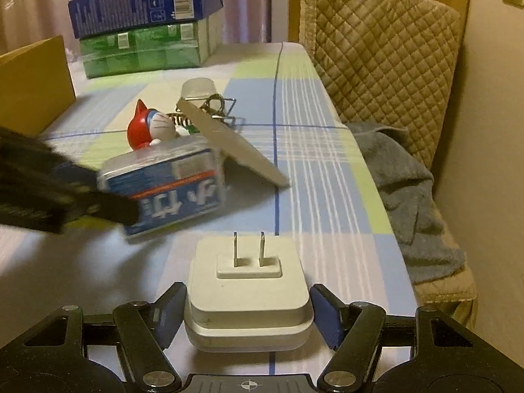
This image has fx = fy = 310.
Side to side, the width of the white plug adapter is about 5.1 cm.
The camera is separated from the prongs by 13.9 cm.
